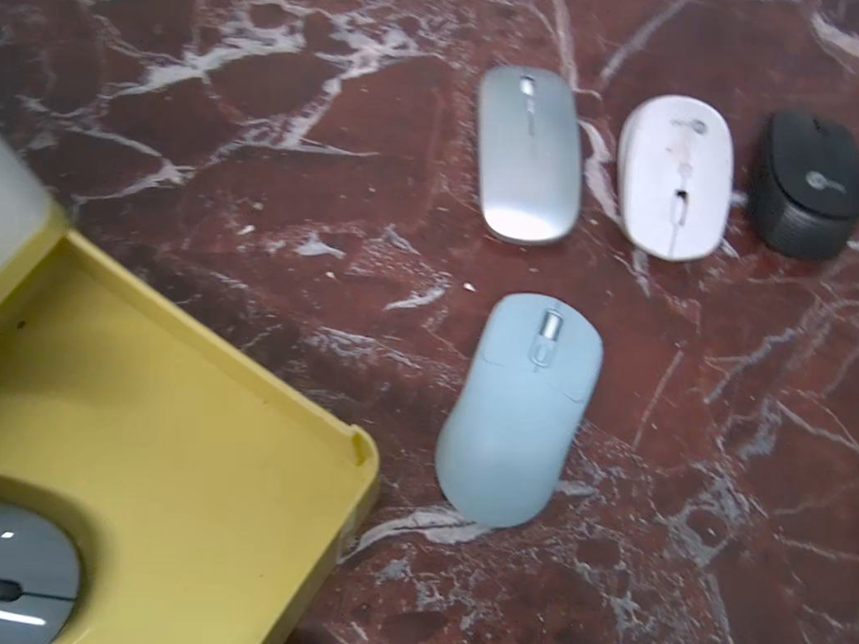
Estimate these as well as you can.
width (the pale blue oval plastic mouse at (507,435)):
0.054 metres.
the pale blue oval plastic mouse at (507,435) observed depth:
0.248 metres.
physical length of the pale blue oval plastic mouse at (507,435):
0.110 metres.
